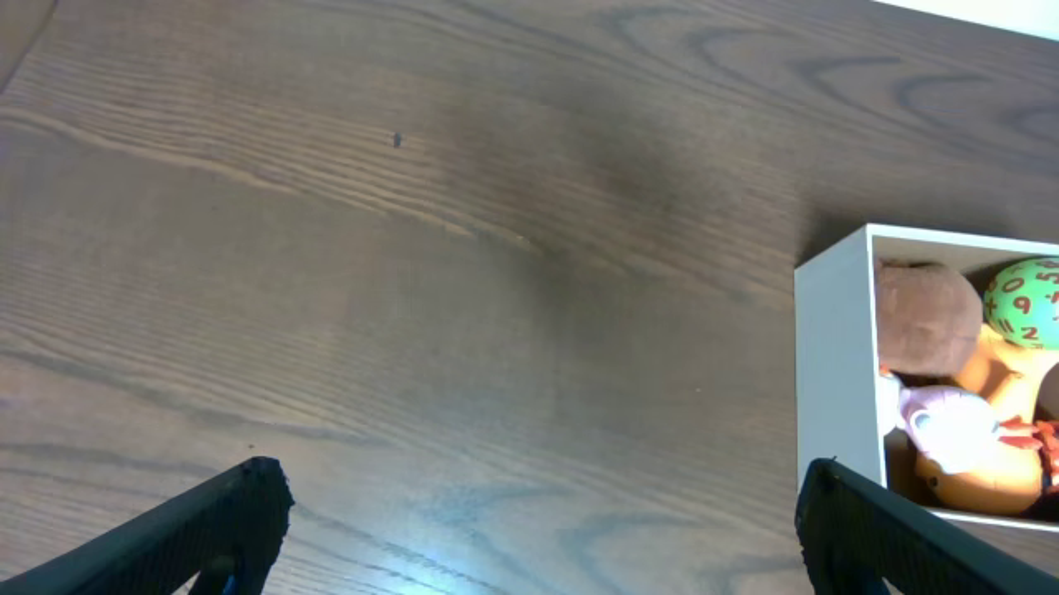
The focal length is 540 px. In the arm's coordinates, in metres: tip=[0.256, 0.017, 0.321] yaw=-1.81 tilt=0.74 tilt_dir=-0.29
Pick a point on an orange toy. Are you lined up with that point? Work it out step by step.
Orange toy: at (998, 488)
Spot straight below the gripper: (509, 461)
Offset right in the image ~ 0.334 m
Offset up in the image ~ -0.013 m
Image right, in the arm's axes = (cos(yaw), sin(yaw)) = (cos(-1.81), sin(-1.81)) = (-0.237, -0.972)
Image up, in the arm's axes = (-sin(yaw), cos(yaw)) = (0.972, -0.237)
Move = offset right * image right + offset up * image up = 0.334 * (-0.237, -0.972) + (-0.013) * (0.972, -0.237) = (-0.092, -0.322) m
New position = tip + move = (0.256, 0.017) + (-0.092, -0.322) = (0.164, -0.305) m
Length of the move = sqrt((-0.092)**2 + (-0.322)**2) = 0.335 m
Lined up (within 0.02 m)? 0.335 >= 0.02, so no
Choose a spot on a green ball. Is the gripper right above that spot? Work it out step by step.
Green ball: at (1023, 288)
Spot straight below the gripper: (509, 461)
Offset right in the image ~ 0.349 m
Offset up in the image ~ 0.119 m
Image right, in the arm's axes = (cos(yaw), sin(yaw)) = (cos(-1.81), sin(-1.81)) = (-0.237, -0.972)
Image up, in the arm's axes = (-sin(yaw), cos(yaw)) = (0.972, -0.237)
Move = offset right * image right + offset up * image up = 0.349 * (-0.237, -0.972) + 0.119 * (0.972, -0.237) = (0.033, -0.367) m
New position = tip + move = (0.256, 0.017) + (0.033, -0.367) = (0.289, -0.350) m
Length of the move = sqrt(0.033**2 + (-0.367)**2) = 0.368 m
Lined up (within 0.02 m)? 0.368 >= 0.02, so no
